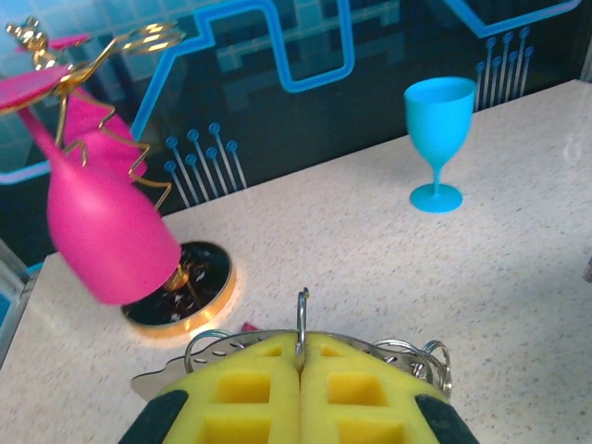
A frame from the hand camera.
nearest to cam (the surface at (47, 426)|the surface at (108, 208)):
surface at (108, 208)
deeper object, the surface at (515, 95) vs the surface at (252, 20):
surface at (515, 95)
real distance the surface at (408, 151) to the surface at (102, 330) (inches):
22.5
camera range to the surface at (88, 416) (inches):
14.9
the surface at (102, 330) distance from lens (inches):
18.4
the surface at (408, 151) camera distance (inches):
26.1
